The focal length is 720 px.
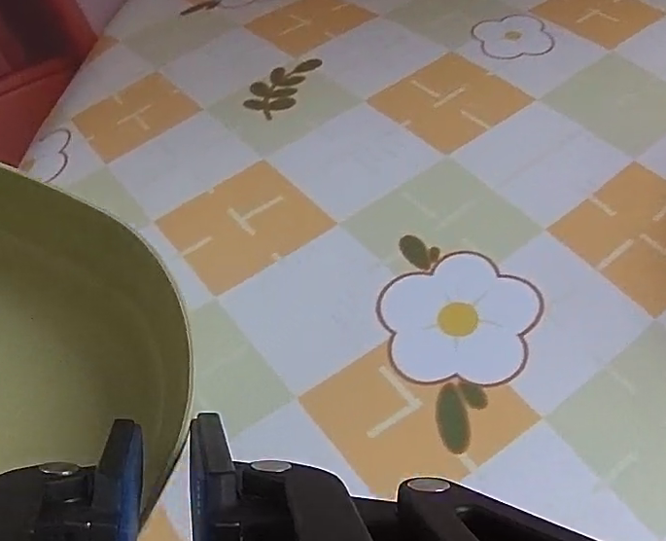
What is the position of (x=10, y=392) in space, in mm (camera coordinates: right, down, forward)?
(-80, 31, 169)

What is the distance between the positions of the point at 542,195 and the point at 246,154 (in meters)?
0.133

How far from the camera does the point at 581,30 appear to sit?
0.347 m

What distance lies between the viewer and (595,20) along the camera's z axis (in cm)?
35.1

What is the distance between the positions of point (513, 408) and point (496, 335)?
28 millimetres

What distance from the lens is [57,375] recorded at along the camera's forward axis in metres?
0.168

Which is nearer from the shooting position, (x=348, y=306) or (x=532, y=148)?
(x=348, y=306)

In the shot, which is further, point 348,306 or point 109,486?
point 348,306

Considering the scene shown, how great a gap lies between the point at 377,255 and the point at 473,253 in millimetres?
36

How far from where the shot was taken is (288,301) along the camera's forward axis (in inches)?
10.57

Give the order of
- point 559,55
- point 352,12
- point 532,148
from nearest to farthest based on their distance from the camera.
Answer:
point 532,148 → point 559,55 → point 352,12

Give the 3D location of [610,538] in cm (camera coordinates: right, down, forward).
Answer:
(8.5, 7.6, 19.3)

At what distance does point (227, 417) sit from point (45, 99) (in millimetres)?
408

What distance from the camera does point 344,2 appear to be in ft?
1.327

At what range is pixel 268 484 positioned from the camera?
0.098 m

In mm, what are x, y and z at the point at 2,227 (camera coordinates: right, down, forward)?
(-86, -11, 177)

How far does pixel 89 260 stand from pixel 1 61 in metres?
0.430

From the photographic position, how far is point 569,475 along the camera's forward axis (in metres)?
0.209

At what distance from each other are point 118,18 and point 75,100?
0.336ft

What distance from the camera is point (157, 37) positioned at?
1.368 ft

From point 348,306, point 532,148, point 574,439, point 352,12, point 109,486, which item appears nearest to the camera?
point 109,486

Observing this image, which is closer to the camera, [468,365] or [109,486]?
[109,486]

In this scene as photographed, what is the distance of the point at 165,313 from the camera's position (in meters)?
0.153
